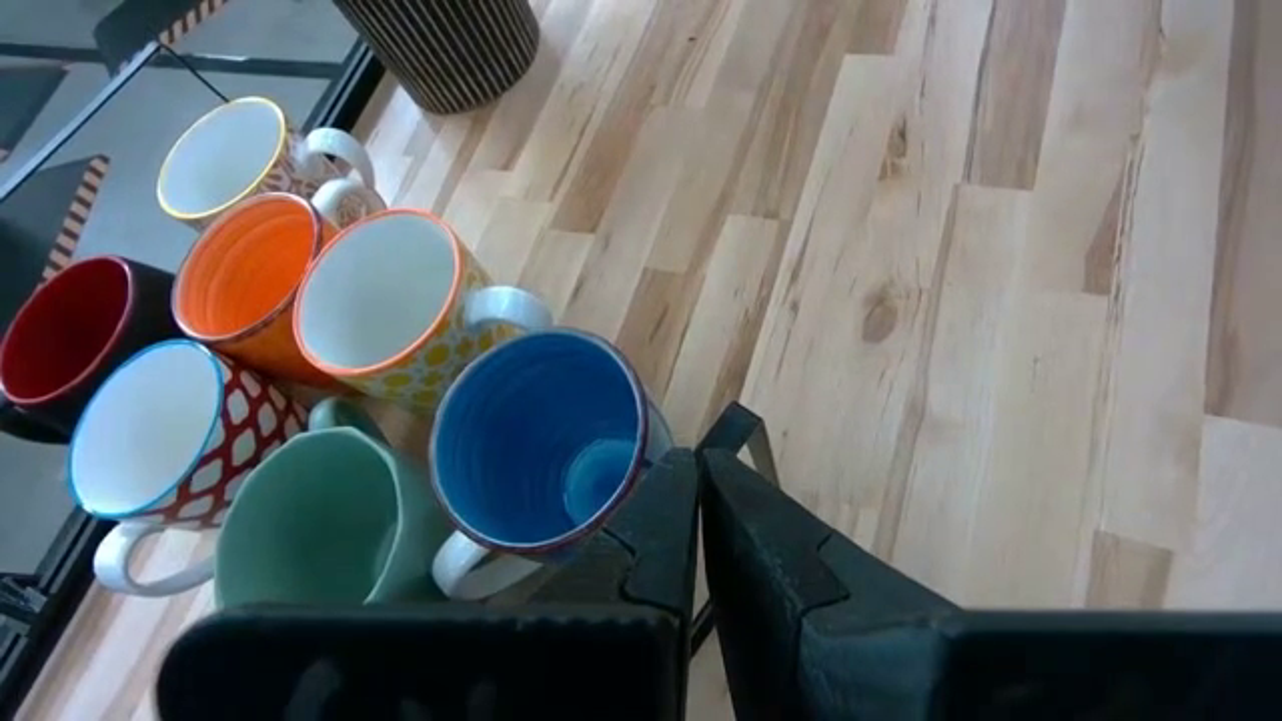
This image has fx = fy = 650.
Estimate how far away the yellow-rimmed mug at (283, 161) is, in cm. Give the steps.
Physical span ≈ 11.7 cm
Endpoints: (162, 165), (368, 159)
Span in the image = √((368 − 162)² + (165 − 159)²) = 206 px
Distance from the camera = focal length × physical span / span in the image = 650 × 11.7 / 206 = 36.9 cm
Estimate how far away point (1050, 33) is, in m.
0.417
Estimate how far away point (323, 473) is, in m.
0.289
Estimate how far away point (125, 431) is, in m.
0.295
